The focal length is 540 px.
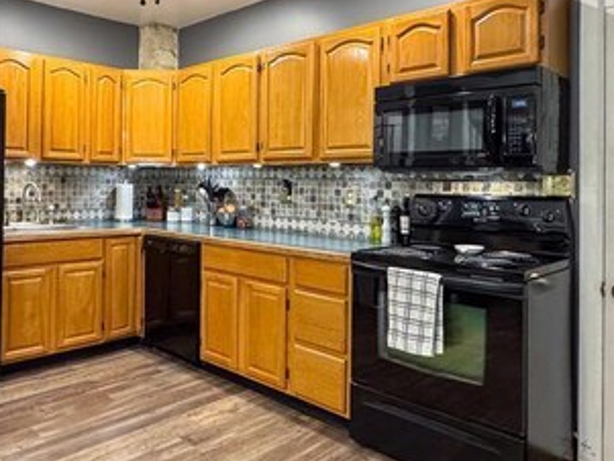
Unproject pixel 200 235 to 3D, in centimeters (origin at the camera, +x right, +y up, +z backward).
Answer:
(-74, -2, -358)

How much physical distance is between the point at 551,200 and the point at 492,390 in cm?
98

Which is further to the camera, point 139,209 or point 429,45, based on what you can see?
point 139,209

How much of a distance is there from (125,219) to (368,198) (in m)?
2.15

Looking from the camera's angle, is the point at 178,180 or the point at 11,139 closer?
the point at 11,139

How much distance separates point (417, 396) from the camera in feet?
8.56

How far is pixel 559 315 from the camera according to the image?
266cm

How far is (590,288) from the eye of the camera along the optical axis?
2.77 m

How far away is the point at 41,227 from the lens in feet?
12.7

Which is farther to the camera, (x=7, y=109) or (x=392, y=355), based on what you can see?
(x=7, y=109)

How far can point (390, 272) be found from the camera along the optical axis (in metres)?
2.59

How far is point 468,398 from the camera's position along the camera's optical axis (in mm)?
2469

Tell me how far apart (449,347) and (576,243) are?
83 cm

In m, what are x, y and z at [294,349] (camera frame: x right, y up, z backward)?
(-0.10, -0.64, -3.08)

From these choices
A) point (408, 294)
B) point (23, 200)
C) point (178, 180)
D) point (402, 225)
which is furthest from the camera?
point (178, 180)

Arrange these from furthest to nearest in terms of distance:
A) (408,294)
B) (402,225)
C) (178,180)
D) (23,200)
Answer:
(178,180) > (23,200) > (402,225) > (408,294)

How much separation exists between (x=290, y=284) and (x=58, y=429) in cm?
142

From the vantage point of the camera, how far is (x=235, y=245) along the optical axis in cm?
329

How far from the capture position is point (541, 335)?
2448 mm

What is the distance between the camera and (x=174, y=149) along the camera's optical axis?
420 centimetres

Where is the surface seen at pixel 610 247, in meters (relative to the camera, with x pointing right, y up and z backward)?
(1.33, -0.05, -2.71)

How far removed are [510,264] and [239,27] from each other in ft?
9.23

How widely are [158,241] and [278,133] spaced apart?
1.19 m
